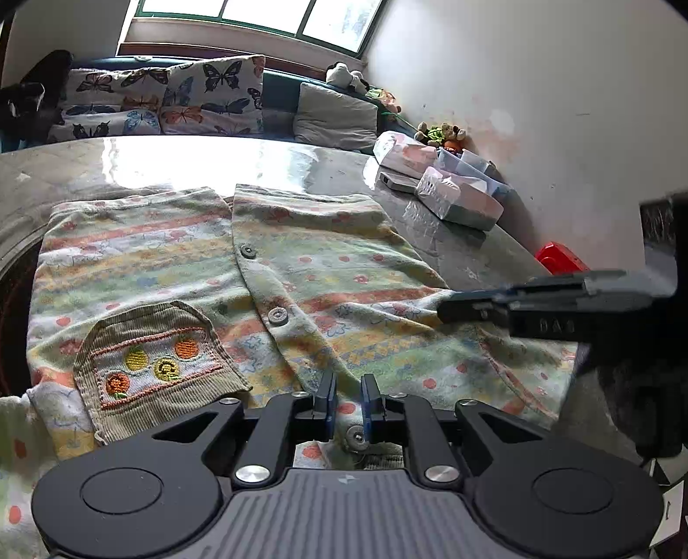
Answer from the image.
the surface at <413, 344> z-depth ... 21 centimeters
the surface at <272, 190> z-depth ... 33 centimeters
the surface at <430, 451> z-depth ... 7 centimeters
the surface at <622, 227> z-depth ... 119 centimeters
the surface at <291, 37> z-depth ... 216 centimeters
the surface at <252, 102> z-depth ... 157 centimeters
